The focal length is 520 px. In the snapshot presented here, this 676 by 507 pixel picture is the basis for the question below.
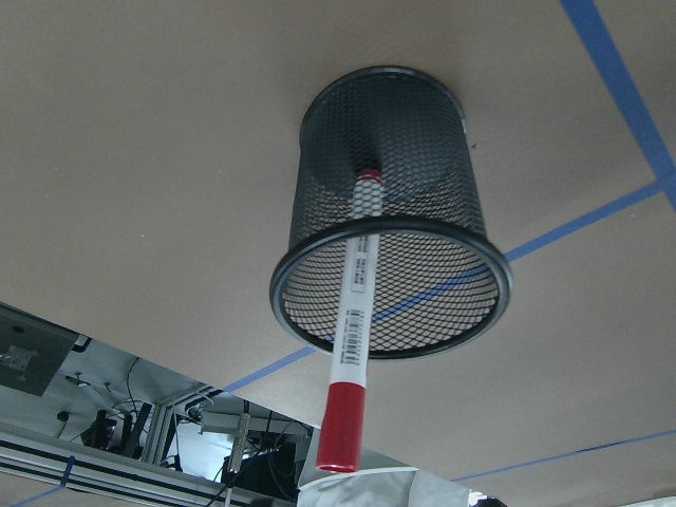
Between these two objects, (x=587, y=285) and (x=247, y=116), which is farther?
(x=587, y=285)

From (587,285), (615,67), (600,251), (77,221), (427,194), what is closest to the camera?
(427,194)

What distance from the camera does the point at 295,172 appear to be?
263 millimetres

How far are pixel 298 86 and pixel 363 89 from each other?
0.030 m

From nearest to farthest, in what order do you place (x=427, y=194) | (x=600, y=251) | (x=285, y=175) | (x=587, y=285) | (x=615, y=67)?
(x=427, y=194)
(x=615, y=67)
(x=285, y=175)
(x=600, y=251)
(x=587, y=285)

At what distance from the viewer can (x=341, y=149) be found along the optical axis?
0.212 meters

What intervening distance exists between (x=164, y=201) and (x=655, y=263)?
0.961 ft

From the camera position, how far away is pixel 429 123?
0.701ft

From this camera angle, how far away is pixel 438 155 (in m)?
0.207

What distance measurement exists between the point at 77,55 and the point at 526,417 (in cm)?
47.2

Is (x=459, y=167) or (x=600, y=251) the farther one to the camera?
(x=600, y=251)

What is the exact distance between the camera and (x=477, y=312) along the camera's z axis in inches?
8.69

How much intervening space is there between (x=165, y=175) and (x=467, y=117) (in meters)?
0.153

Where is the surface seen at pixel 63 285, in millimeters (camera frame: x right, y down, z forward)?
(-204, 21, 329)

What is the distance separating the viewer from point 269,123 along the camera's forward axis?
0.240 m

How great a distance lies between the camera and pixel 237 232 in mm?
295

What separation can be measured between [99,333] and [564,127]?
0.340m

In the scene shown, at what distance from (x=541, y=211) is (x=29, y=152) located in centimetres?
26.4

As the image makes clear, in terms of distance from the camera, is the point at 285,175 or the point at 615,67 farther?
the point at 285,175

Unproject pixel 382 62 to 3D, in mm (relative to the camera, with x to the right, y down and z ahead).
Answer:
(1, -81, 219)

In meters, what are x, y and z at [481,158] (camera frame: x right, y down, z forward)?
(0.050, -0.047, 0.257)

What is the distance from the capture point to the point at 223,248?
305 mm

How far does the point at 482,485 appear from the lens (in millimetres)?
696
